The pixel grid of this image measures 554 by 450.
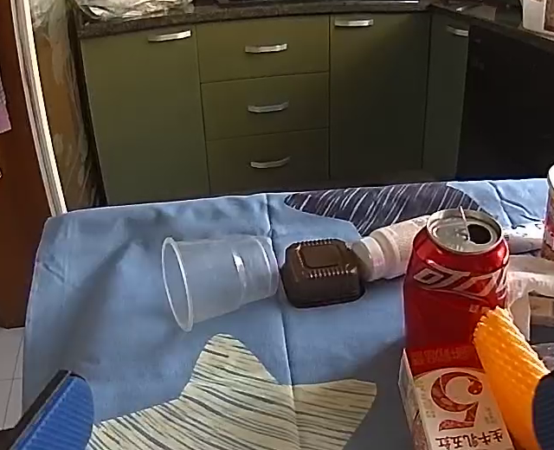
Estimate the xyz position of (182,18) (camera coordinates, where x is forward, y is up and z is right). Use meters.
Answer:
(1.684, 0.693, -0.326)

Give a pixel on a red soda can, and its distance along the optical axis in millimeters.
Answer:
(454, 282), 331 millimeters

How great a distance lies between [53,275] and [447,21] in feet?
5.40

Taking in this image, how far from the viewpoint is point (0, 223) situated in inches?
52.56

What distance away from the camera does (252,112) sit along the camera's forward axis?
1895 mm

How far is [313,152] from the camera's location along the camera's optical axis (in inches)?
79.48

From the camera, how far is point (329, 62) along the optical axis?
6.091ft

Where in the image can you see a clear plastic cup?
(217,272)

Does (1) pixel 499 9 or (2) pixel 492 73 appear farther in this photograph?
(1) pixel 499 9

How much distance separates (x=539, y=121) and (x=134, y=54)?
4.262ft

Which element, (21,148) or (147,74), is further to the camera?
(147,74)

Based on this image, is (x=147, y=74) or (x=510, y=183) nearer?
(x=510, y=183)

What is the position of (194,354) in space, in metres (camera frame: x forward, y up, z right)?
(0.410, -0.102, -0.066)

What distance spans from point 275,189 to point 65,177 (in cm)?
87.0

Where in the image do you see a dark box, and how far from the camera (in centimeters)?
[324,272], 45.6 centimeters

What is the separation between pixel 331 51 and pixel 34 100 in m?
1.08

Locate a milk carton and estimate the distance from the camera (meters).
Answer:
(454, 428), 0.293 meters

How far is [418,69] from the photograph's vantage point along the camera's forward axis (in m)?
1.93

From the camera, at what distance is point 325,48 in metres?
1.83

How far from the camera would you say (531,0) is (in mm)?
1247

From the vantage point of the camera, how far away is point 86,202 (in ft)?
5.51
